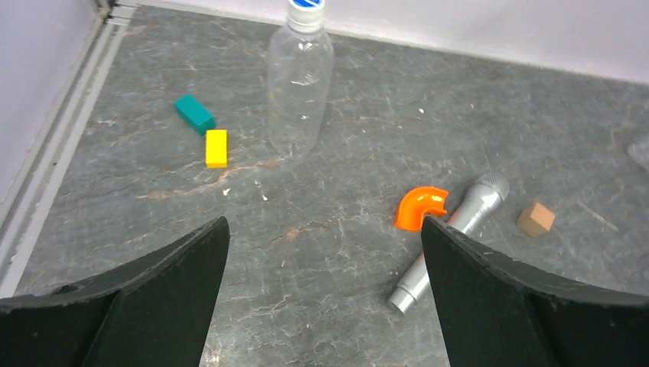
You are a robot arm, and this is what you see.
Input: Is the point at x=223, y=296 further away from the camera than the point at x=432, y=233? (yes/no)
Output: Yes
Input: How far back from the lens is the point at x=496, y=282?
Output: 85 millimeters from the camera.
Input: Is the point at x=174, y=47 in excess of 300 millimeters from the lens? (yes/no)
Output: Yes
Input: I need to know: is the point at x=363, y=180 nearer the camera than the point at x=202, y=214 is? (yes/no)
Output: No
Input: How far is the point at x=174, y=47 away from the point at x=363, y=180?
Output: I'd say 346 millimeters.
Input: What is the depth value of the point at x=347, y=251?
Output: It's roughly 398 millimeters from the lens.
